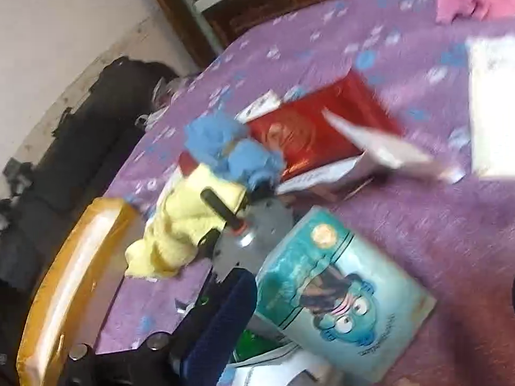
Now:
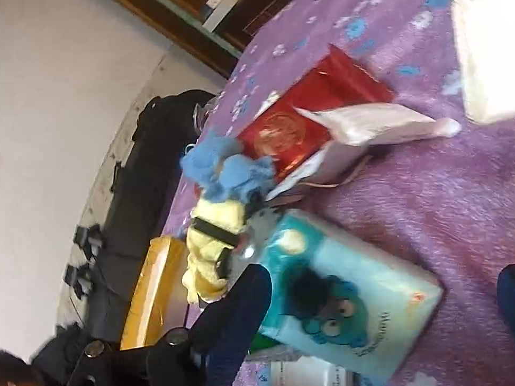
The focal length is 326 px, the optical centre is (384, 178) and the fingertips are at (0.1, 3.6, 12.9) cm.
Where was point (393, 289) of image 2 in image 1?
[404, 296]
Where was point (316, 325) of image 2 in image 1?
[330, 321]
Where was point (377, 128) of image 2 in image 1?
[404, 157]
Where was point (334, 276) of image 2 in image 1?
[356, 275]
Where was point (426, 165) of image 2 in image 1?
[427, 201]
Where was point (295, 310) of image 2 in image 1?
[311, 303]
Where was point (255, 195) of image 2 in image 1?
[263, 184]
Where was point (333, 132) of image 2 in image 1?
[366, 148]
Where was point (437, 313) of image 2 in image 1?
[425, 329]
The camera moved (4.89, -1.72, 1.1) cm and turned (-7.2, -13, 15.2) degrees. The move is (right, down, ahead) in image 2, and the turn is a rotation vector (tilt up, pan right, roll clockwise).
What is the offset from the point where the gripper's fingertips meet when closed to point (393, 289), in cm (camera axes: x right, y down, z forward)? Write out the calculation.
Same point in image 1: (404, 296)
Lens distortion: small
Without the rotation = (404, 296) rotated by (7.2, 13, -15.2) degrees = (504, 237)
Disparity in x = 504 − 393 = 111 px
Pixels from centre = 504 − 384 = 120 px
Depth = (focal length × move right − pixels from centre × move ahead) / disparity = (326 × 4.89 − 120 × 1.1) / 111 = (1594.14 − 132) / 111 = 1462.14 / 111 = 13.2 cm
Right of the camera ≈ 0.4 cm
Down from the camera ≈ 4.7 cm
From the fingertips = (right, down, depth) − fingertips = (0.4, 4.7, 13.2) − (0.1, 3.6, 12.9) = (0.3, 1.1, 0.3) cm
Is that point where the fingertips would close? maybe
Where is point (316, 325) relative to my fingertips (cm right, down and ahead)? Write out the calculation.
Same point in image 1: (330, 321)
Lens distortion: significant, but it mostly cancels in the depth
Without the rotation = (330, 321) rotated by (7.2, 13, -15.2) degrees = (437, 274)
Disparity in x = 437 − 316 = 121 px
Pixels from centre = 437 − 384 = 53 px
Depth = (focal length × move right − pixels from centre × move ahead) / disparity = (326 × 4.89 − 53 × 1.1) / 121 = (1594.14 − 58.3) / 121 = 1535.84 / 121 = 12.7 cm
Right of the camera ≈ -2.9 cm
Down from the camera ≈ 6.3 cm
From the fingertips = (right, down, depth) − fingertips = (-2.9, 6.3, 12.7) − (0.1, 3.6, 12.9) = (-3.0, 2.7, -0.2) cm
Is that point where the fingertips would close? no
